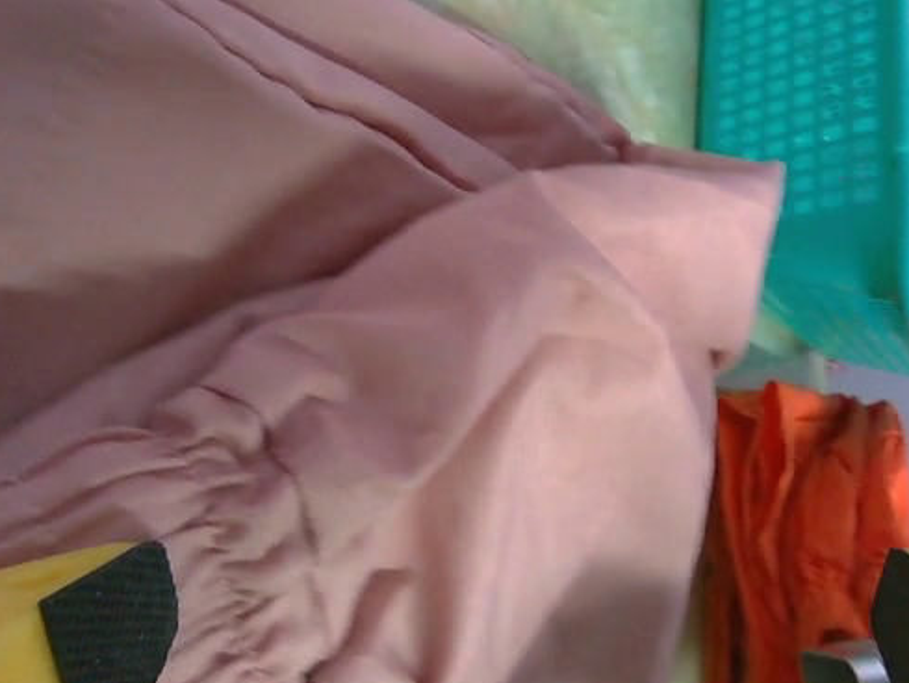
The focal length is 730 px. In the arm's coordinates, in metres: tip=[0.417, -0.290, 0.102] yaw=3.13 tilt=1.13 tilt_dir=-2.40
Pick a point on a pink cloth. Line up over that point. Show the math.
Pink cloth: pixel (410, 435)
Spot straight below the gripper: (208, 501)
Gap right in the picture ≈ 0.032 m
Gap up in the picture ≈ 0.012 m
Picture right, in the arm's axes = (cos(yaw), sin(yaw)) = (cos(3.13), sin(3.13)) = (-1.000, 0.012)
Picture up, in the arm's axes = (-sin(yaw), cos(yaw)) = (-0.012, -1.000)
Move = gap right × picture right + gap up × picture up = 0.032 × (-1.000, 0.012) + 0.012 × (-0.012, -1.000) = (-0.032, -0.012) m
New position = tip + move = (0.417, -0.290) + (-0.032, -0.012) = (0.385, -0.302) m
Distance to move = √((-0.032)² + (-0.012)²) = 0.034 m
Lined up to begin with (within 0.02 m)? 0.034 ≥ 0.02, so no
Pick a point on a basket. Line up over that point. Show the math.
Basket: pixel (828, 54)
Spot straight below the gripper: (208, 501)
Gap right in the picture ≈ 0.251 m
Gap up in the picture ≈ 0.182 m
Picture right, in the arm's axes = (cos(yaw), sin(yaw)) = (cos(3.13), sin(3.13)) = (-1.000, 0.012)
Picture up, in the arm's axes = (-sin(yaw), cos(yaw)) = (-0.012, -1.000)
Move = gap right × picture right + gap up × picture up = 0.251 × (-1.000, 0.012) + 0.182 × (-0.012, -1.000) = (-0.253, -0.179) m
New position = tip + move = (0.417, -0.290) + (-0.253, -0.179) = (0.164, -0.469) m
Distance to move = √((-0.253)² + (-0.179)²) = 0.310 m
Lined up to begin with (within 0.02 m)? 0.310 ≥ 0.02, so no
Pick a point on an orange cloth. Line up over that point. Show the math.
Orange cloth: pixel (811, 509)
Spot straight below the gripper: (208, 501)
Gap right in the picture ≈ 0.326 m
Gap up in the picture ≈ -0.026 m
Picture right, in the arm's axes = (cos(yaw), sin(yaw)) = (cos(3.13), sin(3.13)) = (-1.000, 0.012)
Picture up, in the arm's axes = (-sin(yaw), cos(yaw)) = (-0.012, -1.000)
Move = gap right × picture right + gap up × picture up = 0.326 × (-1.000, 0.012) + (-0.026) × (-0.012, -1.000) = (-0.326, 0.030) m
New position = tip + move = (0.417, -0.290) + (-0.326, 0.030) = (0.091, -0.260) m
Distance to move = √((-0.326)² + 0.030²) = 0.327 m
Lined up to begin with (within 0.02 m)? 0.327 ≥ 0.02, so no
